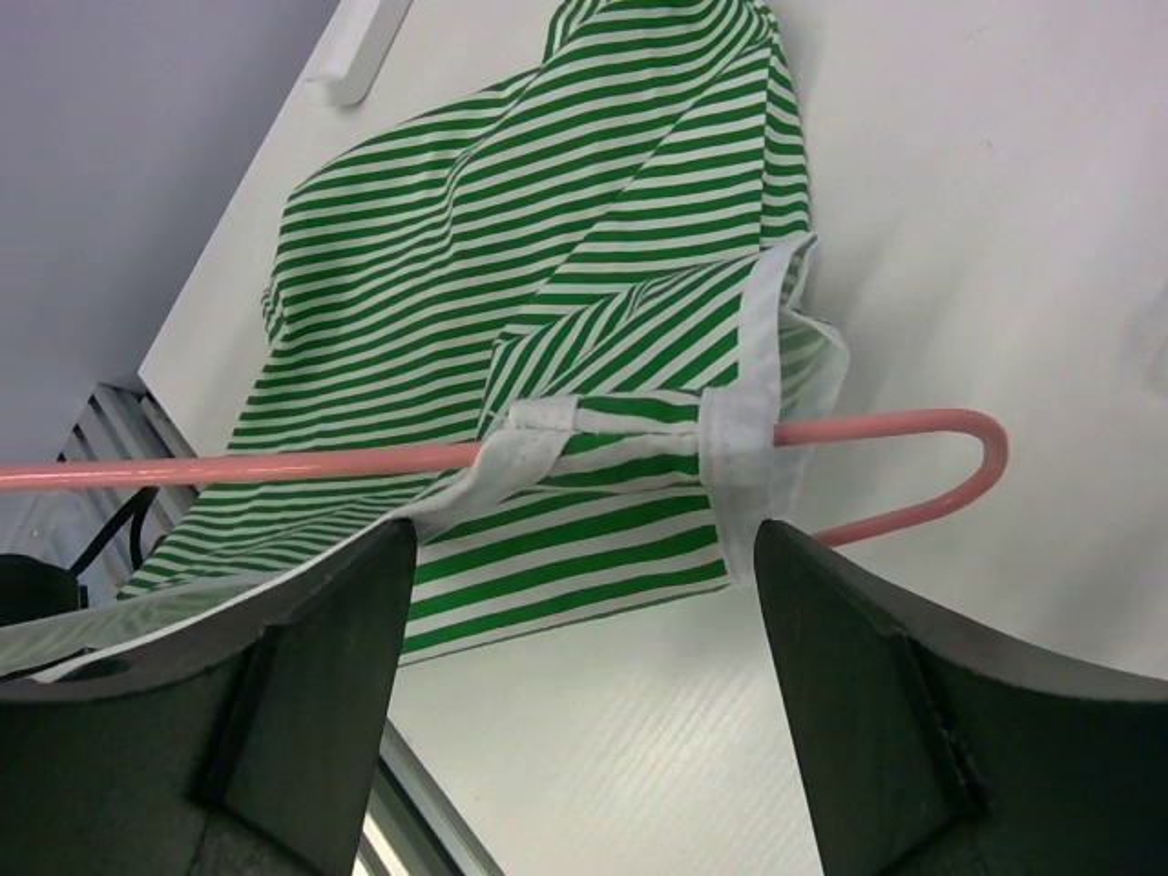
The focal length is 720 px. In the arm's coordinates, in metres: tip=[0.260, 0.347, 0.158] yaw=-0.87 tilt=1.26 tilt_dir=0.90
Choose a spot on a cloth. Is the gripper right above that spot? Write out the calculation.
Cloth: at (553, 272)
Spot straight below the gripper: (792, 604)
Gap right in the image ≈ -0.091 m
Gap up in the image ≈ 0.160 m
Image right, in the arm's axes = (cos(yaw), sin(yaw)) = (cos(-0.87), sin(-0.87)) = (0.645, -0.764)
Image up, in the arm's axes = (-sin(yaw), cos(yaw)) = (0.764, 0.645)
Move = gap right × image right + gap up × image up = -0.091 × (0.645, -0.764) + 0.160 × (0.764, 0.645) = (0.064, 0.173) m
New position = tip + move = (0.260, 0.347) + (0.064, 0.173) = (0.324, 0.520) m
Distance to move = √(0.064² + 0.173²) = 0.184 m
Lined up (within 0.02 m)? 0.184 ≥ 0.02, so no
